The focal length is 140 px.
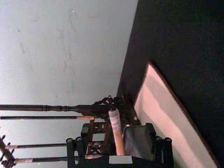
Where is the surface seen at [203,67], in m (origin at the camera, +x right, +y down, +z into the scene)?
(0.099, -0.018, 0.147)

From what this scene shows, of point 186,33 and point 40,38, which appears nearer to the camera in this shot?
point 186,33

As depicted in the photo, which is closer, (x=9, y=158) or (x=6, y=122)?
(x=9, y=158)

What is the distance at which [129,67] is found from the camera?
0.383m

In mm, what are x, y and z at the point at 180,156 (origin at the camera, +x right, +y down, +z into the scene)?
(90, 94, 177)

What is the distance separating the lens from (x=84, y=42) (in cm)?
37.8

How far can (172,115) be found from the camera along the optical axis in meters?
0.193

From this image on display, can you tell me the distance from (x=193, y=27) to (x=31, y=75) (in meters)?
0.431

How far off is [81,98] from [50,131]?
24.9cm

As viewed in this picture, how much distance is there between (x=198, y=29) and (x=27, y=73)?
43.5cm

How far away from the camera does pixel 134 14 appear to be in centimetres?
35.1

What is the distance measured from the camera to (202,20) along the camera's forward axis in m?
0.148

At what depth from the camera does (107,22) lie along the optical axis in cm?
35.4

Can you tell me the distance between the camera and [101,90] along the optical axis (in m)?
0.501

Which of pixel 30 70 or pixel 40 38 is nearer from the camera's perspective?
pixel 40 38

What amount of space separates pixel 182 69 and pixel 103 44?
260mm

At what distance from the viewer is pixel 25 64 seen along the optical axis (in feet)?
1.295
